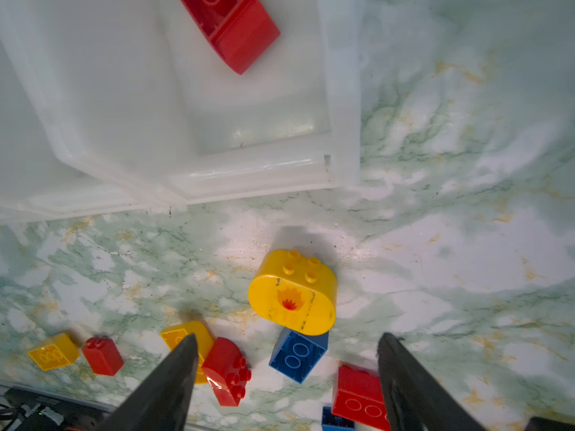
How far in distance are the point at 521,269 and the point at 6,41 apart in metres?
0.282

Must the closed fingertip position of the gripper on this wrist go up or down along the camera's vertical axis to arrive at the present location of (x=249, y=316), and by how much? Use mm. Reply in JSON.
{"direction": "down", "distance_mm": 40}

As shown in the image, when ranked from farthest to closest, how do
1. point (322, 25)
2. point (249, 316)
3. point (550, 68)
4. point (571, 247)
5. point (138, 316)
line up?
1. point (138, 316)
2. point (249, 316)
3. point (571, 247)
4. point (550, 68)
5. point (322, 25)

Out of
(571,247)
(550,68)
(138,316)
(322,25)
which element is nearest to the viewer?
(322,25)

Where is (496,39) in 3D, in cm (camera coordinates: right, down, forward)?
(10.4, -8.2, 11.8)

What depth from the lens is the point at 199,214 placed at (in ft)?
0.647

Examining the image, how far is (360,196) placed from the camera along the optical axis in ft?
0.532

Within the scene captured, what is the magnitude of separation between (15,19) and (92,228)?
18.8cm

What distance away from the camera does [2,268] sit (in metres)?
0.291

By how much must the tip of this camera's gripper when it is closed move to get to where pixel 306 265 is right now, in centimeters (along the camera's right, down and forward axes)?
(1.6, -1.4, 8.3)

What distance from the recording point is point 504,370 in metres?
0.185

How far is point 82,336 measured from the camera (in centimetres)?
30.6

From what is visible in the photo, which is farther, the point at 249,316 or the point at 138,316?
the point at 138,316

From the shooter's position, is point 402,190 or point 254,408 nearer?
point 402,190

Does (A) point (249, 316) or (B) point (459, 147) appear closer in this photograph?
(B) point (459, 147)

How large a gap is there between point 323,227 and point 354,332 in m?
0.093

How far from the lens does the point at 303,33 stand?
0.437 ft

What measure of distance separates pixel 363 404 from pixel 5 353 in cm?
52.3

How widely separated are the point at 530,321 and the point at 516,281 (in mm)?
33

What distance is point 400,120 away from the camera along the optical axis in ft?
0.460

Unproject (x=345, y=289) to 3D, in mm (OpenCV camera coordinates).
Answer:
(46, 54, 191)

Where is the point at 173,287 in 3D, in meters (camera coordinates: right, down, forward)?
(-0.111, 0.066, 0.236)

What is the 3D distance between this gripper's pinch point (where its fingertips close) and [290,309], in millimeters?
76

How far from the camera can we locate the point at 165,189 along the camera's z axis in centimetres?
13.8

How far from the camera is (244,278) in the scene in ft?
0.691

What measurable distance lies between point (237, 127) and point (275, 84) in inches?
1.42

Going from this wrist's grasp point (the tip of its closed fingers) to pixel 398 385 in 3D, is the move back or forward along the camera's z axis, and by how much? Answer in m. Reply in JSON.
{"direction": "back", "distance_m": 0.018}
